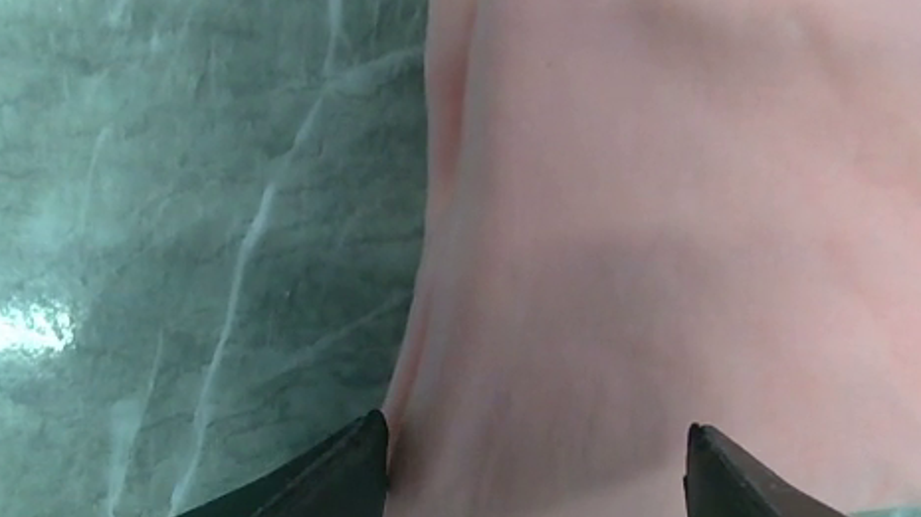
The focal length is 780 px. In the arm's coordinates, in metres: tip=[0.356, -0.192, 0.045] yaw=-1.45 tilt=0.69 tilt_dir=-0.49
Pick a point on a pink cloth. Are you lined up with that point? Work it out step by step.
Pink cloth: at (813, 151)
Where the gripper would land if lowered straight down: (498, 399)
Error right in the image ≈ 0.075 m
Error up in the image ≈ 0.050 m
Image right, in the arm's axes = (cos(yaw), sin(yaw)) = (cos(-1.45), sin(-1.45)) = (0.121, -0.993)
Image up, in the arm's axes = (-sin(yaw), cos(yaw)) = (0.993, 0.121)
Move = error right · image right + error up · image up = 0.075 · (0.121, -0.993) + 0.050 · (0.993, 0.121) = (0.059, -0.068) m
New position = tip + move = (0.356, -0.192) + (0.059, -0.068) = (0.415, -0.260) m
Distance to move = √(0.059² + (-0.068)²) = 0.090 m
Lined up (within 0.02 m)? 0.090 ≥ 0.02, so no
